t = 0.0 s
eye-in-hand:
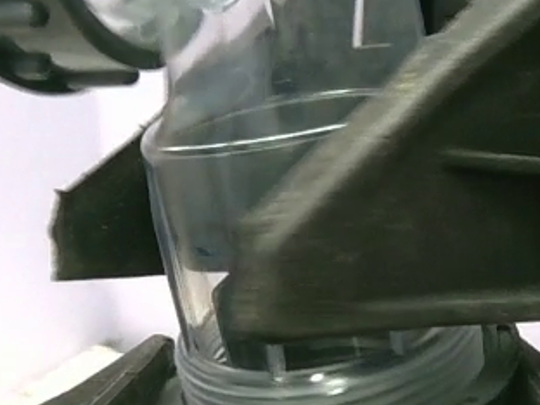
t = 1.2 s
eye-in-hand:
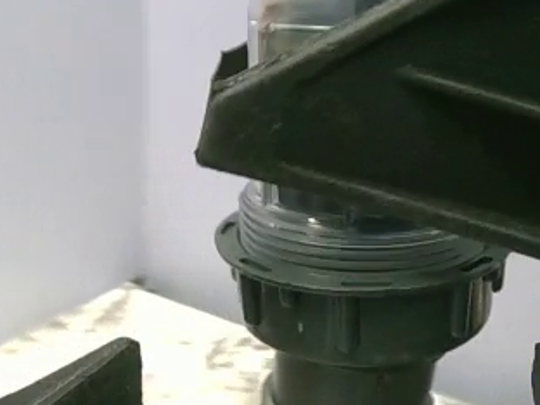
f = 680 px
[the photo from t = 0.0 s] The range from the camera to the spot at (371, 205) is 3in.
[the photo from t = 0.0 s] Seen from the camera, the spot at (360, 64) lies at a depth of 4in.
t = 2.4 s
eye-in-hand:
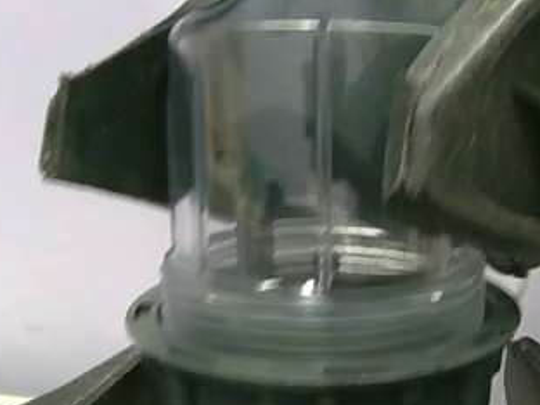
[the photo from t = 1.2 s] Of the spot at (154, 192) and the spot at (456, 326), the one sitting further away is the spot at (154, 192).
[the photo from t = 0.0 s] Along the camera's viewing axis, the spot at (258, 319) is 3in out.
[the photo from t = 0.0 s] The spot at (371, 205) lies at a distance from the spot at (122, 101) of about 38in.
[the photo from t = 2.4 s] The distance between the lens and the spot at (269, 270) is 4in.
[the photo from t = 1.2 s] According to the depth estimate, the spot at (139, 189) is 43in from the camera.
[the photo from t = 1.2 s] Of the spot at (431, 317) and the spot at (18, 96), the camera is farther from the spot at (18, 96).
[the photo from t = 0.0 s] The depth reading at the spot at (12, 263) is 36in.
